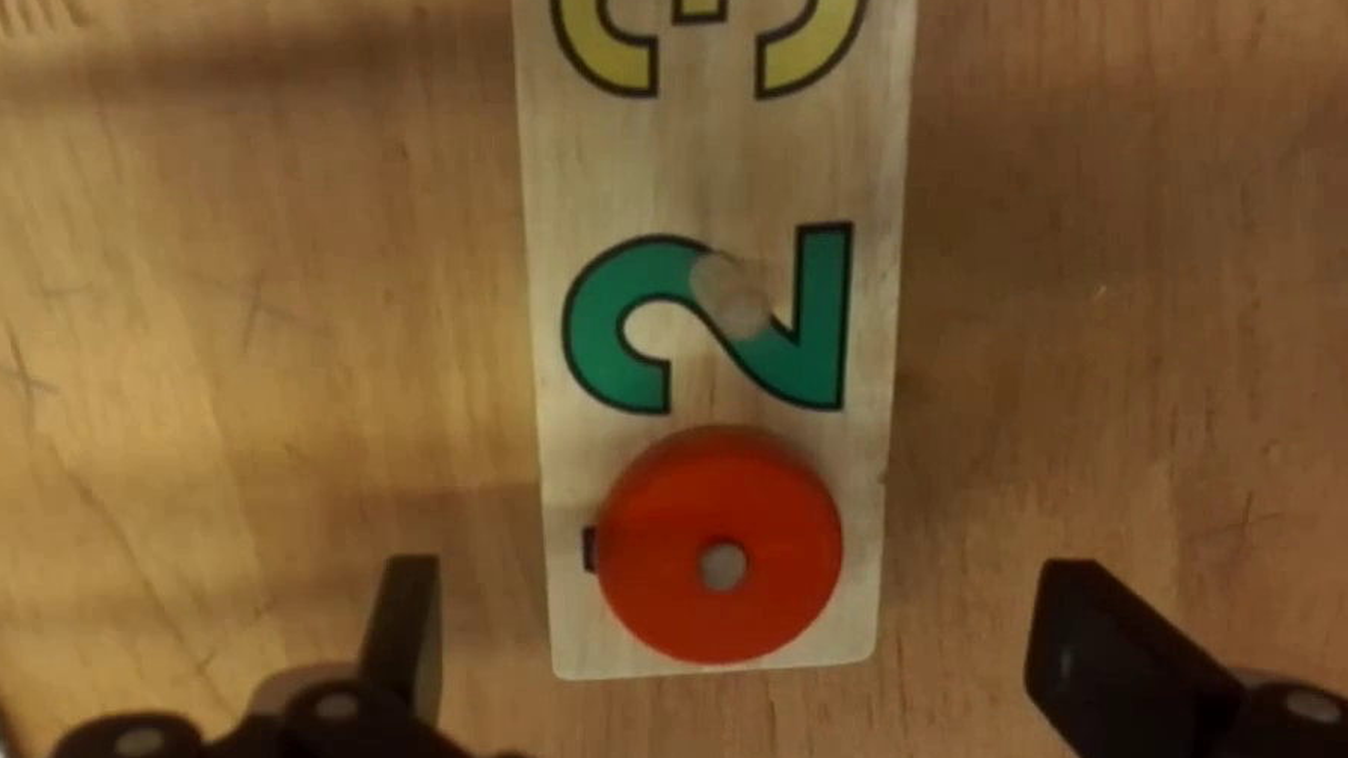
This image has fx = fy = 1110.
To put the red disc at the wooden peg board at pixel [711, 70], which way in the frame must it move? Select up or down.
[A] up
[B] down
A
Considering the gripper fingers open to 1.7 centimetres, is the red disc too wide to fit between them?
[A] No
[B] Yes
B
